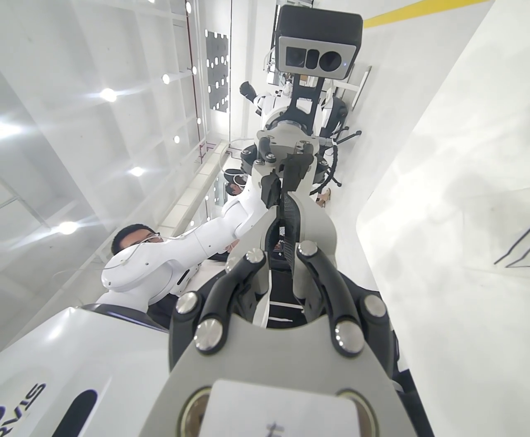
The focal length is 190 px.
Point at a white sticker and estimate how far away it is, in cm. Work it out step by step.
Location: (240, 409)
Endpoints: (207, 408), (355, 408)
Size in the image = 355 - 207 = 148 px
Real size ≈ 3.6 cm
Depth = focal length * real size / size in the image = 190 * 3.6 / 148 = 4.6 cm
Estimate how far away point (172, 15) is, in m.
4.728
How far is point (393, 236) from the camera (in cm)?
39.8
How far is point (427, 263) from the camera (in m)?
0.313
